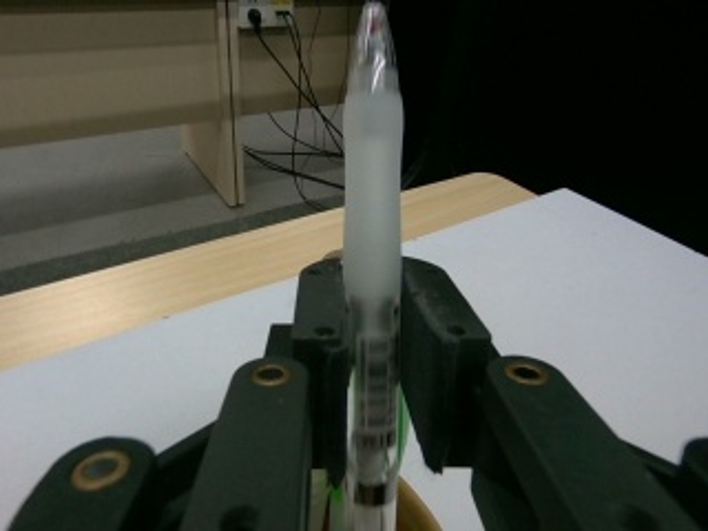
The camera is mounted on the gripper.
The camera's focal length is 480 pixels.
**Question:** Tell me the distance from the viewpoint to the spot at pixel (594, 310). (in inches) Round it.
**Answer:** approximately 13 in

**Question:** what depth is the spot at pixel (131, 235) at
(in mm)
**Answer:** approximately 1556 mm

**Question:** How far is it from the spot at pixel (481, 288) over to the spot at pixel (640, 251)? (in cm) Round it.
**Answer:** approximately 16 cm

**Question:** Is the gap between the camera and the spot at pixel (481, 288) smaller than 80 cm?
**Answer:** yep

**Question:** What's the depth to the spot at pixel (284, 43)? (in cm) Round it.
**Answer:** approximately 151 cm

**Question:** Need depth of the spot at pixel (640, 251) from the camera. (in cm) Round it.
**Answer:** approximately 40 cm

